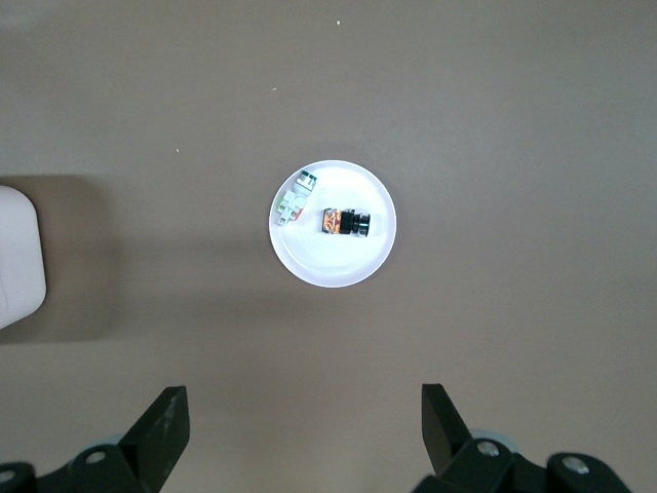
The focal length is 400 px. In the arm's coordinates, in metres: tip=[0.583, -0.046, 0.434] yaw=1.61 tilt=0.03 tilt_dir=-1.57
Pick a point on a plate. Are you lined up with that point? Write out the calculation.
Plate: pixel (330, 261)
Where the gripper would land: (330, 254)
Gap right in the image ≈ 0.000 m
Gap up in the image ≈ -0.010 m
Image right, in the arm's axes = (cos(yaw), sin(yaw)) = (cos(1.61), sin(1.61)) = (-0.039, 0.999)
Image up, in the arm's axes = (-sin(yaw), cos(yaw)) = (-0.999, -0.039)
Move = gap right × image right + gap up × image up = 0.000 × (-0.039, 0.999) + (-0.010) × (-0.999, -0.039) = (0.010, 0.000) m
Goal = tip + move = (0.583, -0.046) + (0.010, 0.000) = (0.593, -0.046) m
Distance to move = √(0.010² + 0.000²) = 0.010 m
Lined up (within 0.02 m)? 0.010 < 0.02, so yes
